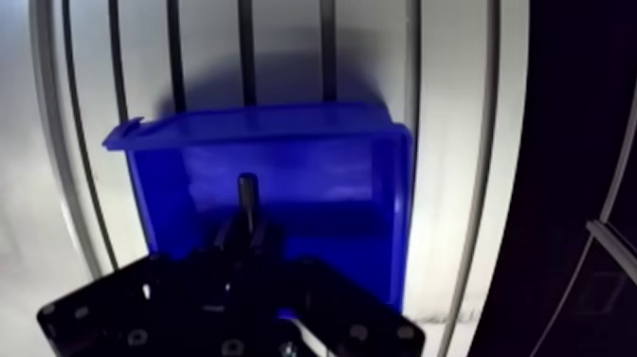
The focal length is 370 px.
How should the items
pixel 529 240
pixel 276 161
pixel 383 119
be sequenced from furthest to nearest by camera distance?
pixel 529 240 > pixel 276 161 > pixel 383 119

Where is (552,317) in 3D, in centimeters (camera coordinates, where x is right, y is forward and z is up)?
(115.3, 140.8, -62.7)

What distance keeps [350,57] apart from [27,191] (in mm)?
311

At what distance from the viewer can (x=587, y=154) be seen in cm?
108.0

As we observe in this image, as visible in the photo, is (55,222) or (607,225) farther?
(607,225)

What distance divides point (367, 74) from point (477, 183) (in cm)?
10.5

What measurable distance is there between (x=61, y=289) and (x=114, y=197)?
159 millimetres

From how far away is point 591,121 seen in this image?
40.37 inches

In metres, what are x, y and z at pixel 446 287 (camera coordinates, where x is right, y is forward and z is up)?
(0.100, 0.257, -0.075)

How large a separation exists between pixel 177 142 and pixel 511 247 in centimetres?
141.7

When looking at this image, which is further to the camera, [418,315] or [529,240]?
[529,240]

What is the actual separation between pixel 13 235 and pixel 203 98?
11.40 inches

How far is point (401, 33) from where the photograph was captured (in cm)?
19.4

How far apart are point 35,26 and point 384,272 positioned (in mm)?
316

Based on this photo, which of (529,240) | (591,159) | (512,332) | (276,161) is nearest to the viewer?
(276,161)

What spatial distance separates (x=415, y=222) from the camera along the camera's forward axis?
0.24m

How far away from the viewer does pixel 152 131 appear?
0.18 metres

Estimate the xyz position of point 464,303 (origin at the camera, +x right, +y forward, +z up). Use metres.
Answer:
(0.118, 0.261, -0.091)

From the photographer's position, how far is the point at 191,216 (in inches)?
9.88

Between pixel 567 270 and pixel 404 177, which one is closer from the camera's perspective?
pixel 404 177

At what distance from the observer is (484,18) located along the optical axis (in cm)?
18.2

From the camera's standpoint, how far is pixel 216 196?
24.9 centimetres

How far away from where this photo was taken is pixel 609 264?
1251 mm
